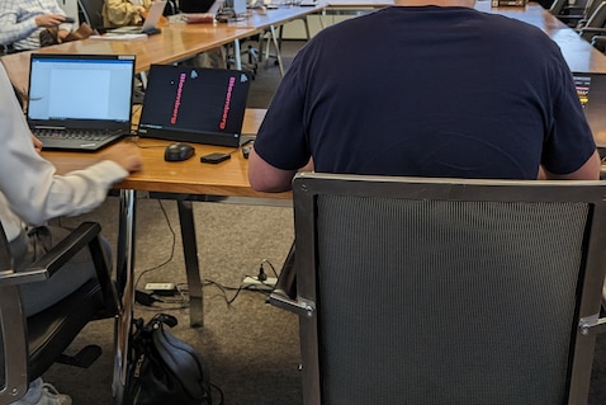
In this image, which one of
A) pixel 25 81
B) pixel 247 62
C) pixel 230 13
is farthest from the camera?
pixel 247 62

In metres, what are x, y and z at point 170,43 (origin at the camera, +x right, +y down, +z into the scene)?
(-0.80, -0.95, 4.21)

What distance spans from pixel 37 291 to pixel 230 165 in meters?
0.61

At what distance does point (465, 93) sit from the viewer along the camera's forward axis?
1.16m

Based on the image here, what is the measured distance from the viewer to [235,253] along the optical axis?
121 inches

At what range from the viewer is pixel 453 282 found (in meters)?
1.04

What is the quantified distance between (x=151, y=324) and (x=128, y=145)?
0.52 m

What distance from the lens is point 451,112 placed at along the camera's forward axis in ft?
3.82

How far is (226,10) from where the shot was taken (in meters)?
5.75

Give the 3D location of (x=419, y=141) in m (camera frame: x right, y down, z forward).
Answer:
(0.19, -0.10, 1.18)

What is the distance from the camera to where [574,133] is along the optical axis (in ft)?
4.27

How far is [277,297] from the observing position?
121 centimetres

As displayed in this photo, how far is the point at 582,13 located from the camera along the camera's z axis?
6947 millimetres

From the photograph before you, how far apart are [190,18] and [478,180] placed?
4.93 m

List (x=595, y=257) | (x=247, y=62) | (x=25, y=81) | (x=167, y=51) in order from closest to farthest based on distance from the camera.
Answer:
(x=595, y=257) < (x=25, y=81) < (x=167, y=51) < (x=247, y=62)

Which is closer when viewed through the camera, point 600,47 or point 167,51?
point 167,51

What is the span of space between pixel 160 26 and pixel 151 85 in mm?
3272

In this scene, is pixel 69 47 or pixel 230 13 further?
pixel 230 13

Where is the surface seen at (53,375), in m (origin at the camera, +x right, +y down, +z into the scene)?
(-0.76, 0.52, 2.18)

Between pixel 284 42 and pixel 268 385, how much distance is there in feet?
28.4

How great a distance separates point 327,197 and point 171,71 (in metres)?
1.30

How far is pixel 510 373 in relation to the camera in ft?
3.71

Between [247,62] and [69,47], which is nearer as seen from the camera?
[69,47]
